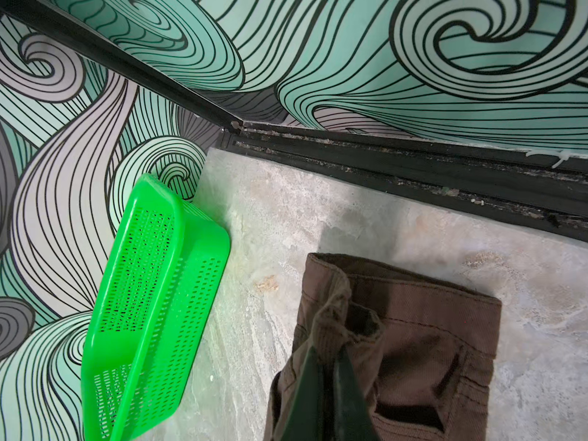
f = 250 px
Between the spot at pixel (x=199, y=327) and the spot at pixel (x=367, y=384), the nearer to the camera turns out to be the spot at pixel (x=367, y=384).
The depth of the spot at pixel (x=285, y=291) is 31 centimeters.
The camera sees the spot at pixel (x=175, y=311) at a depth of 37 centimeters.
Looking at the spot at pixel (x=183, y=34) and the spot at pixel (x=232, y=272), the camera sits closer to the spot at pixel (x=183, y=34).
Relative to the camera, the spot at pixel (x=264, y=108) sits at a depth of 42 centimeters.
